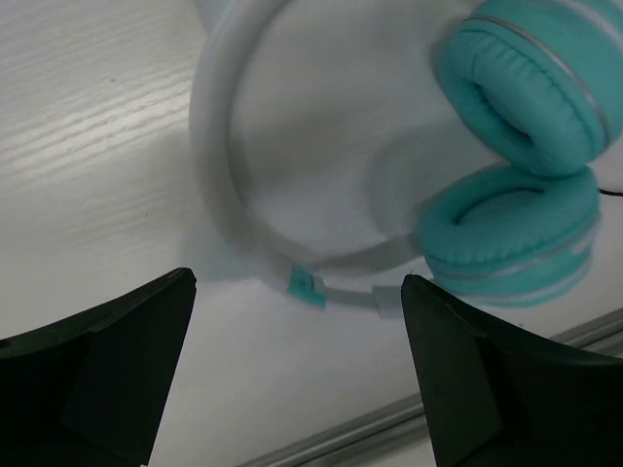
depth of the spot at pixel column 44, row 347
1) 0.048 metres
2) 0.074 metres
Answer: 2)
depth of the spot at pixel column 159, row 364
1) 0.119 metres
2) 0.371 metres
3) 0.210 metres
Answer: 1)
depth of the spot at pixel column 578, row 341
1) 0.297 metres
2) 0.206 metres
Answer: 1)
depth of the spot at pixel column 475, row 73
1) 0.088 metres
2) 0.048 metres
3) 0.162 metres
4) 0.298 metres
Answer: 3)
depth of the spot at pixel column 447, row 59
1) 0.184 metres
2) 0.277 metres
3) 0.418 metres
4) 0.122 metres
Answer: 1)
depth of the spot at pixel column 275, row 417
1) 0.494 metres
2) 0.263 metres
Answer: 2)
